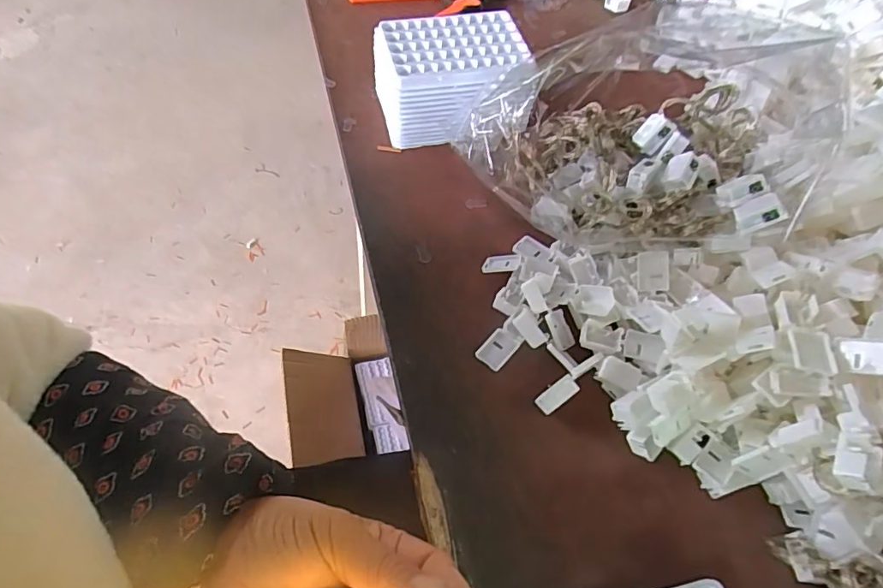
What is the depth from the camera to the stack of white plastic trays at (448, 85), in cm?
47.4
